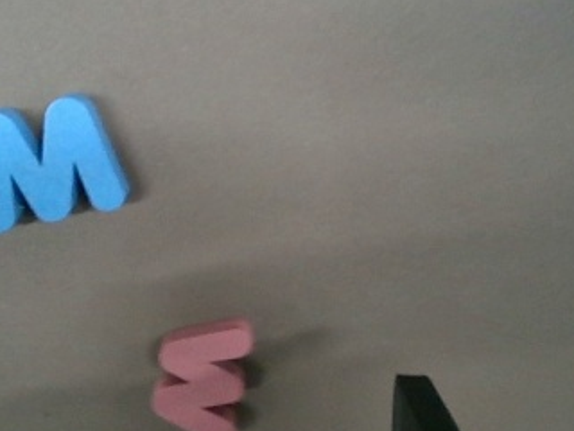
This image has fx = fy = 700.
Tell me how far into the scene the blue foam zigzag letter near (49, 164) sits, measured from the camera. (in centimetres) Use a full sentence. The blue foam zigzag letter near (49, 164) is at a depth of 17.2 cm.
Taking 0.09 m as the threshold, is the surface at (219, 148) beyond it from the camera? Yes
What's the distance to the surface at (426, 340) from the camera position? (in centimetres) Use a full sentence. The distance between the lens and the surface at (426, 340) is 20.0 cm.
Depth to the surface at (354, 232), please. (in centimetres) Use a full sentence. The range from the camera to the surface at (354, 232) is 18.9 cm.
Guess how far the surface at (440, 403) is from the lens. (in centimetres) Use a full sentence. The distance between the lens and the surface at (440, 403) is 14.1 cm.
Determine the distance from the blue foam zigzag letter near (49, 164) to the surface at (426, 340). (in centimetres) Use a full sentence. The blue foam zigzag letter near (49, 164) and the surface at (426, 340) sit about 11.2 cm from each other.
